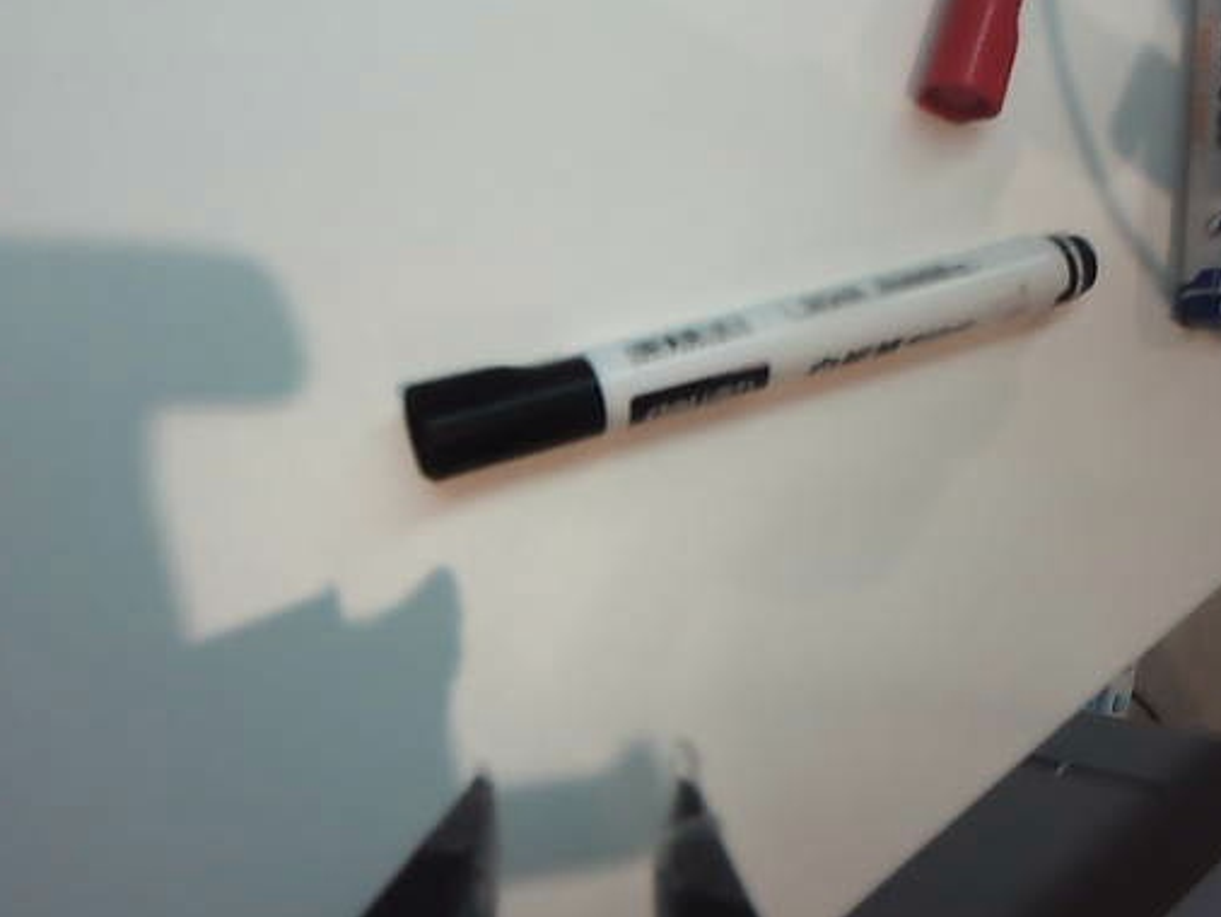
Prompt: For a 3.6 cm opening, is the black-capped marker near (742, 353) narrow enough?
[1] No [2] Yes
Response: [2]

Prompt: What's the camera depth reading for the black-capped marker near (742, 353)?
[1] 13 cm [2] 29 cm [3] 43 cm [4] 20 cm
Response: [4]

